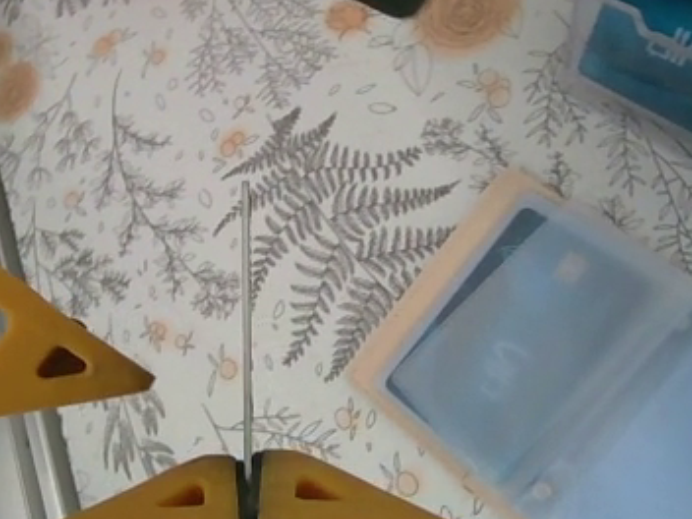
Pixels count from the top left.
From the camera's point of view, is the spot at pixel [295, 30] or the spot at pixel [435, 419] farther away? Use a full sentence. Looking at the spot at pixel [435, 419] and the spot at pixel [295, 30], the one further back is the spot at pixel [295, 30].
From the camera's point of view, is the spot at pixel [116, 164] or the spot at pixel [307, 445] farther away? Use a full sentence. Looking at the spot at pixel [307, 445] and the spot at pixel [116, 164], the one further back is the spot at pixel [116, 164].
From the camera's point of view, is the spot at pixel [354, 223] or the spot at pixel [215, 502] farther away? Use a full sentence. Looking at the spot at pixel [215, 502] and the spot at pixel [354, 223], the one further back is the spot at pixel [354, 223].
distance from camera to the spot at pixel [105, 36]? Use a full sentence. The distance from the camera to the spot at pixel [105, 36] is 423 millimetres.
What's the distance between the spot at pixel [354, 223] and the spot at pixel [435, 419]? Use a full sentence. As the crow flies, the spot at pixel [354, 223] to the spot at pixel [435, 419] is 89 millimetres.
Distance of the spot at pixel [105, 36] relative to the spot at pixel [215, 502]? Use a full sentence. The 3D distance between the spot at pixel [215, 502] and the spot at pixel [105, 36] comes to 396 millimetres.
